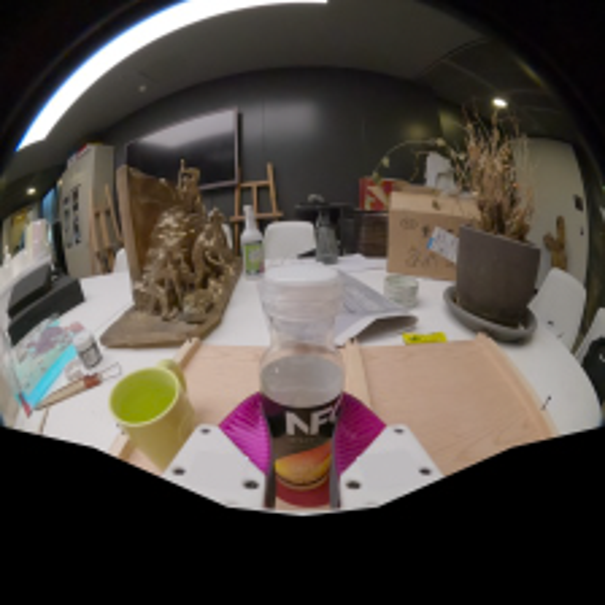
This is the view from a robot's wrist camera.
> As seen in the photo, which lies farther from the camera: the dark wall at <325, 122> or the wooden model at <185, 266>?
The dark wall
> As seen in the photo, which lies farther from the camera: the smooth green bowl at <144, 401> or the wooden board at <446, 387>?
The wooden board
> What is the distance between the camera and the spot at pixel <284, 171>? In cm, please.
~205.3 centimeters
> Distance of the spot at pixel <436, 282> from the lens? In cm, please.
~67.0 centimeters
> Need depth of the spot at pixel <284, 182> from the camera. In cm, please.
~209.3 centimeters
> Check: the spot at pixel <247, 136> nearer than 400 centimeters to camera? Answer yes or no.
Yes
